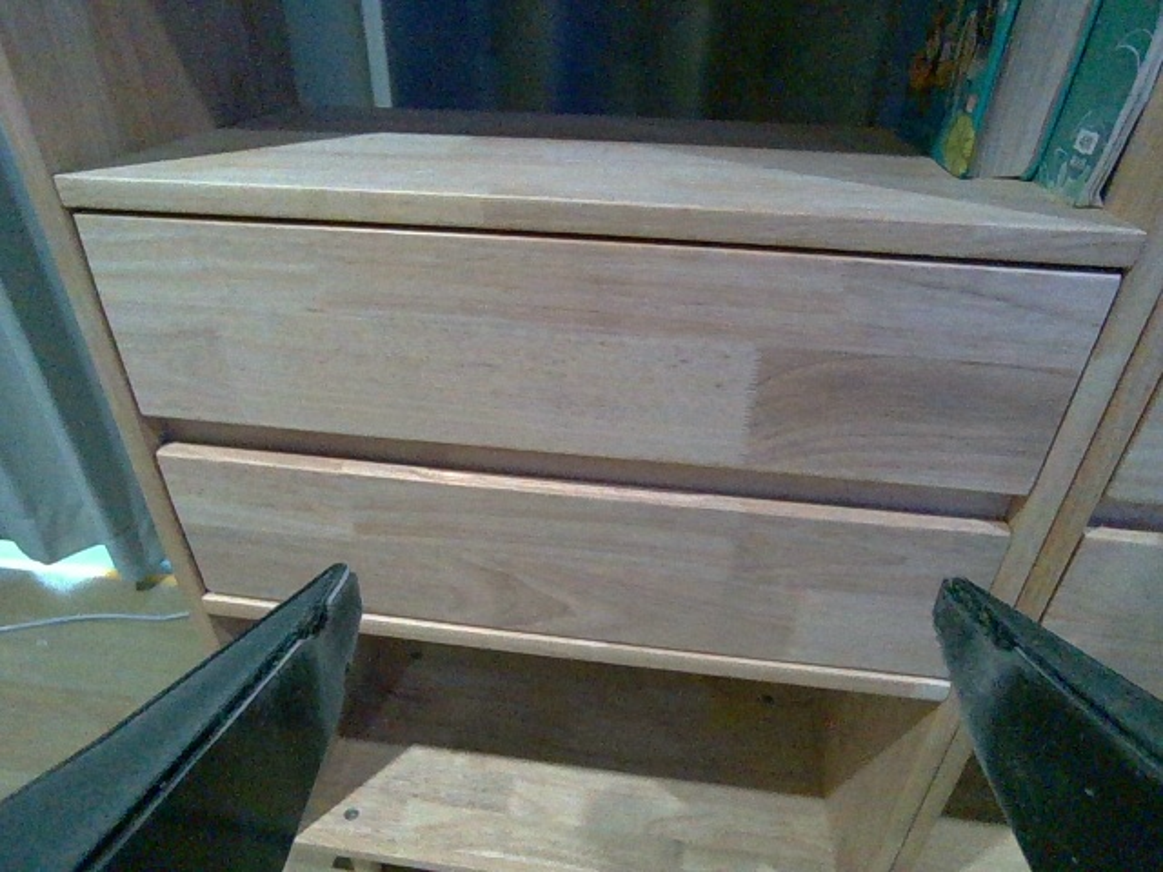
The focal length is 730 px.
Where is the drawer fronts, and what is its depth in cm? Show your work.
Pixel: (584, 346)
Endpoints: (113, 333), (1069, 395)
Size in the image = √((1069 − 113)² + (395 − 333)²) = 958 px
Physical size ≈ 54.9 cm
Depth = focal length × physical size ÷ size in the image = 730 × 54.9 ÷ 958 = 41.8 cm
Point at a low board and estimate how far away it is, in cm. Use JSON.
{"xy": [544, 820], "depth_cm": 73.0}
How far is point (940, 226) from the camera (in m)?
0.342
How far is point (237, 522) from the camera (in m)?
0.513
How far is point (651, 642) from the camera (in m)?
0.513
